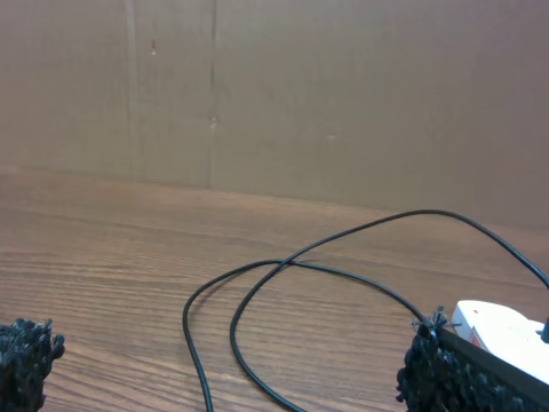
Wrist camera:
### Please say if the socket located at x=517, y=337 is on the left or right of the tool.
A. right
B. left
A

### How far ahead along the tool axis is the socket located at x=517, y=337 from the TCP?
A. 11.7 inches
B. 24.5 inches
C. 5.6 inches
C

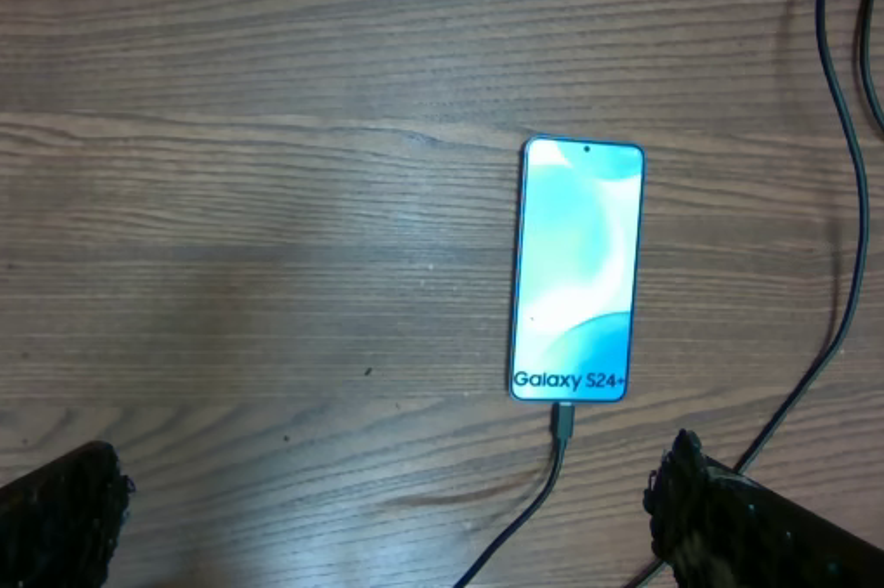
### Please say if the phone located at x=577, y=271 is on the left or right of the tool.
A. right
B. left
A

### How far ahead along the tool axis is the phone located at x=577, y=271 from the TCP?
A. 16.9 inches
B. 9.3 inches
C. 55.9 inches
D. 30.7 inches
B

